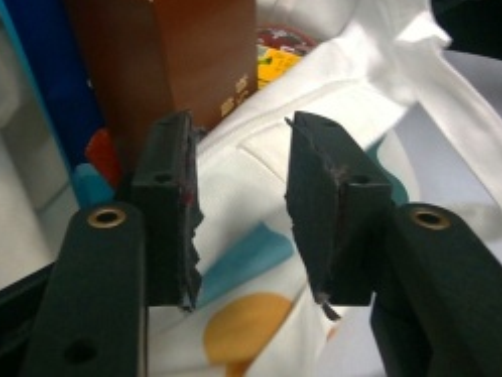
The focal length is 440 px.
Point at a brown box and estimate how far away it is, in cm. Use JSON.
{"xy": [166, 23], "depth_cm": 14.7}
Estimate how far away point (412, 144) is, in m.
0.333
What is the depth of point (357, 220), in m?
0.076
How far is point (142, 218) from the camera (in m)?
0.072
